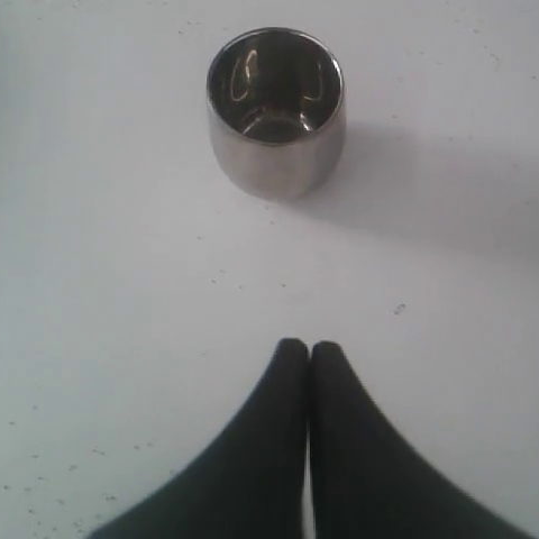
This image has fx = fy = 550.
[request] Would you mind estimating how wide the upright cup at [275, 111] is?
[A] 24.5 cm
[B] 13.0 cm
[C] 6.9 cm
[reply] [C] 6.9 cm
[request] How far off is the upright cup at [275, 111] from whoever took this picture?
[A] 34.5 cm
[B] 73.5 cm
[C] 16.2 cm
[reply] [A] 34.5 cm
